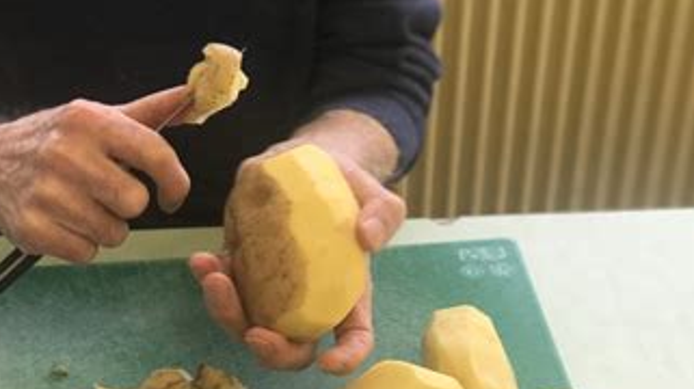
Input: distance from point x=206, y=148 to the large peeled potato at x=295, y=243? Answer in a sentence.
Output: A straight line from point x=206, y=148 to the large peeled potato at x=295, y=243 would be 42 cm long.
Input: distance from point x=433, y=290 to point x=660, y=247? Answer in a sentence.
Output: A straight line from point x=433, y=290 to point x=660, y=247 would be 19 cm long.
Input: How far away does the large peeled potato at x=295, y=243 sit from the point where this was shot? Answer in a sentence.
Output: The z-distance from the camera to the large peeled potato at x=295, y=243 is 121 cm.
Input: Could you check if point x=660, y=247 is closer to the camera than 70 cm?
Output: No
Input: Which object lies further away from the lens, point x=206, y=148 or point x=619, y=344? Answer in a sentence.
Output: Out of point x=206, y=148 and point x=619, y=344, the one further from the camera is point x=206, y=148.
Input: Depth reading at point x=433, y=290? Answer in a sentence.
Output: From where the picture was taken, point x=433, y=290 is about 140 cm away.
